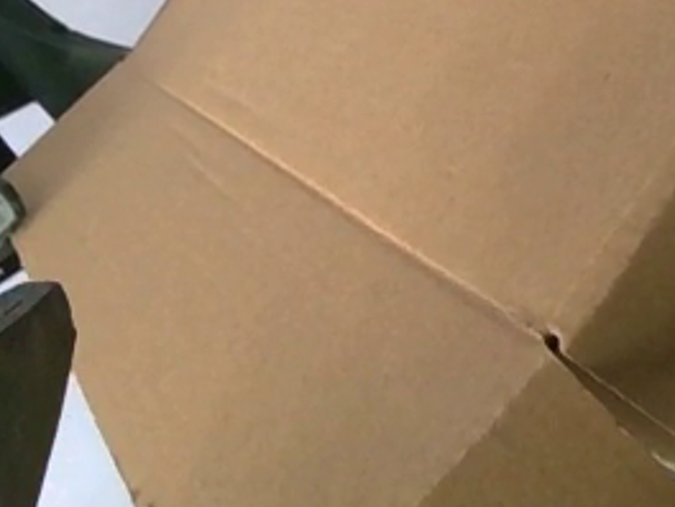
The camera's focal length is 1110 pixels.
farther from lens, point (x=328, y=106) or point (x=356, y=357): point (x=328, y=106)
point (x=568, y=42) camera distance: 0.169 m
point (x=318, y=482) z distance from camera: 0.154 m
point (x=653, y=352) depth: 0.142 m
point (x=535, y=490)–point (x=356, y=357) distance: 0.037 m
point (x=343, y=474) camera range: 0.151 m
